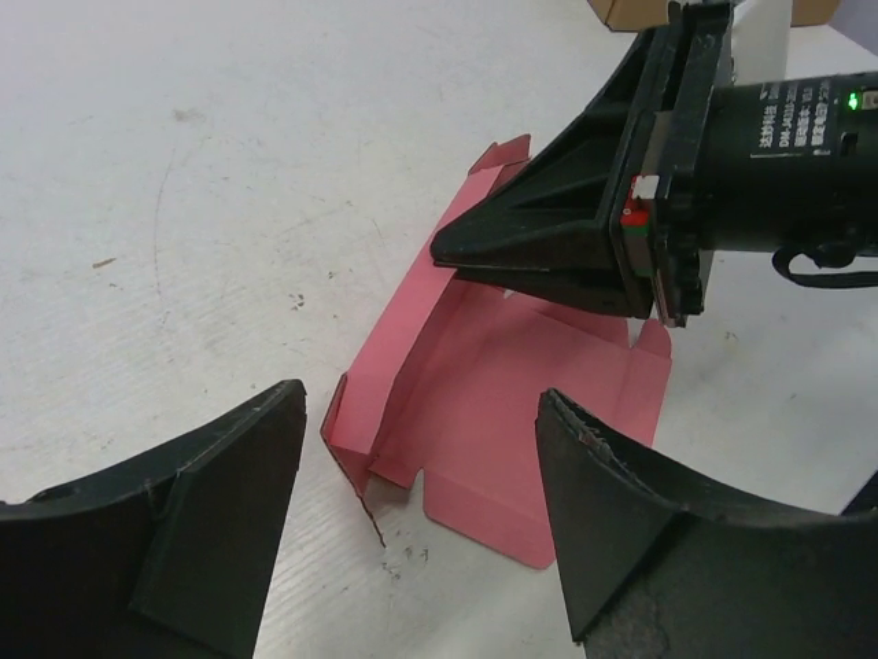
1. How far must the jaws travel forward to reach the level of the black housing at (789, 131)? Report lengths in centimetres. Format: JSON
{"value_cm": 6.7}
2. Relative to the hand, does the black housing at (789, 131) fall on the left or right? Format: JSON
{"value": "right"}
